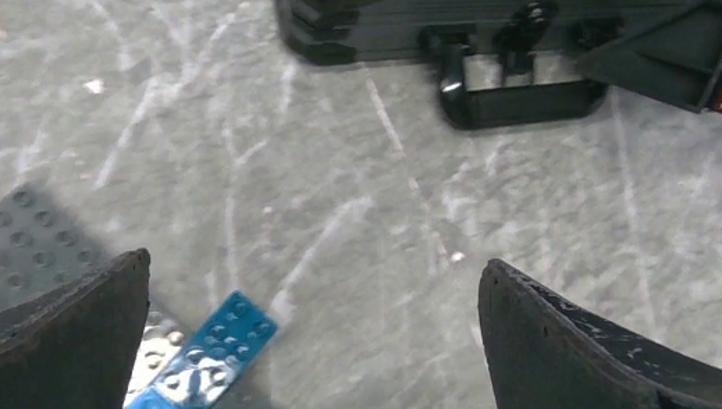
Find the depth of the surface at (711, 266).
45.0 centimeters
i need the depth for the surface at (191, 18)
40.7 centimeters
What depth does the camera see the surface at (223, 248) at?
36.2 centimeters
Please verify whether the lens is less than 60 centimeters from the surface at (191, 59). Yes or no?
yes
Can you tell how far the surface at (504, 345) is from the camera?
12.8 centimeters
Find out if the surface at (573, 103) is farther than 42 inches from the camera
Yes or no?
no
